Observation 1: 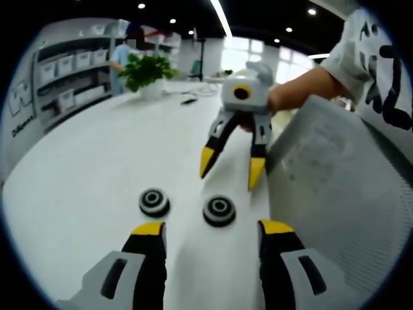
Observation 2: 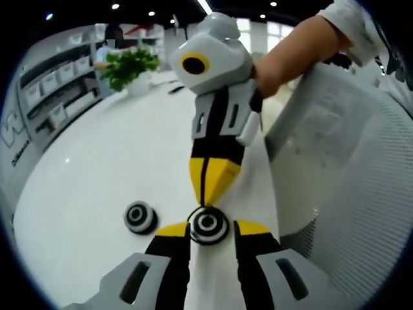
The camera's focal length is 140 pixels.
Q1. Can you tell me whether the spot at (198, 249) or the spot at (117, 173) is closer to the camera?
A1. The spot at (198, 249).

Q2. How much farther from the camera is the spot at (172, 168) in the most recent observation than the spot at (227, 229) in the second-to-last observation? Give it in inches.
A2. 2.2 in.

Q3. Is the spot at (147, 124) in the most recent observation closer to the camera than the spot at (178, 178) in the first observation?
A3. No.

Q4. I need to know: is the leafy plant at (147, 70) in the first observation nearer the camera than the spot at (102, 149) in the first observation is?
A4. No.

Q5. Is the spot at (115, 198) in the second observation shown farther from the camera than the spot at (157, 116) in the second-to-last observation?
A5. No.

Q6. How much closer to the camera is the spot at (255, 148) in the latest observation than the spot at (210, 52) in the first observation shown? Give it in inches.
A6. 143.1 in.

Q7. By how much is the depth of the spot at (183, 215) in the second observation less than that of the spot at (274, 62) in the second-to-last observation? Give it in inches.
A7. 134.6 in.

